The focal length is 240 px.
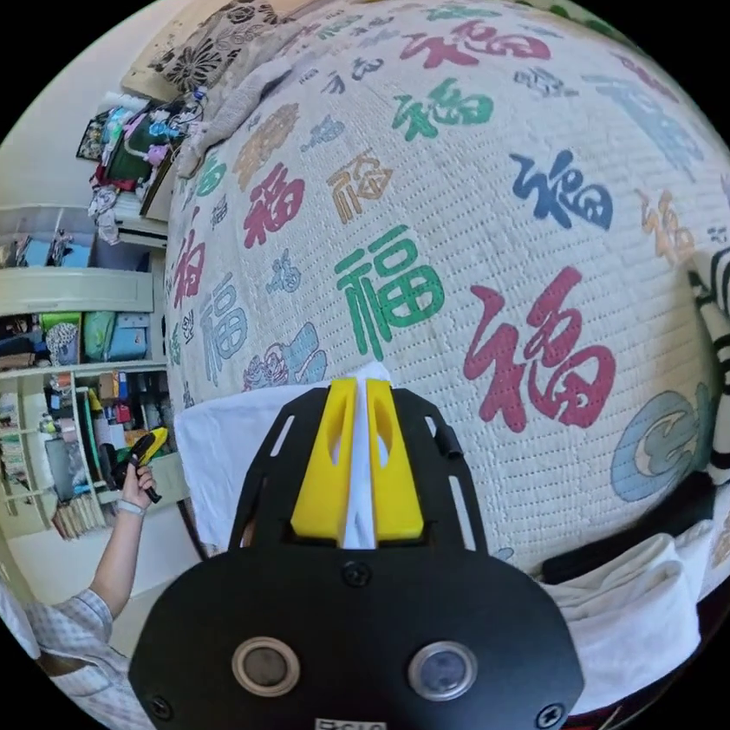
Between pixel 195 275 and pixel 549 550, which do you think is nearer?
pixel 549 550

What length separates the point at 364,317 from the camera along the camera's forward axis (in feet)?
0.743

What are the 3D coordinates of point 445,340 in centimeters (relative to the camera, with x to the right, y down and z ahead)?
(6.4, -2.0, 18.8)

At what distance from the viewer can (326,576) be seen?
0.129ft

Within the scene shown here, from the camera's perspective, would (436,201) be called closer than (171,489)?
Yes

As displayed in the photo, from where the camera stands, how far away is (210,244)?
0.393 metres

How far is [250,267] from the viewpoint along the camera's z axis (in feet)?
1.049

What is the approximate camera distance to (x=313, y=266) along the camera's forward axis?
0.844ft

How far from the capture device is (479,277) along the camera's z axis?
0.562 feet

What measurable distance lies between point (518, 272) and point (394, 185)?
14.0cm

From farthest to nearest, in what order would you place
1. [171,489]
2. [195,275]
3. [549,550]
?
[171,489] → [195,275] → [549,550]

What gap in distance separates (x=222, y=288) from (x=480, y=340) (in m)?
0.395

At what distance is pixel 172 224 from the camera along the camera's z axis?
600mm

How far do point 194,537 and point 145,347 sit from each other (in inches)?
80.54

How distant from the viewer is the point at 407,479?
6.8 cm

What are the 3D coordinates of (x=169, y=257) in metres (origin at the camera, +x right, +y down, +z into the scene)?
(-0.617, -0.359, 0.588)

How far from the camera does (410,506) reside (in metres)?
0.060

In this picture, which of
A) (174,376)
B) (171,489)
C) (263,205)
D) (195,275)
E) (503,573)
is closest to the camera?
(503,573)

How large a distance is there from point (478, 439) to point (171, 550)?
9.971 ft

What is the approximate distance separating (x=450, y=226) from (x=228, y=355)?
0.349 m

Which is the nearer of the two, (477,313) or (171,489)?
(477,313)

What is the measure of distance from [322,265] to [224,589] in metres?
0.268

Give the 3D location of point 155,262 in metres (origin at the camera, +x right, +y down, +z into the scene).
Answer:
(-1.934, -1.016, 1.660)
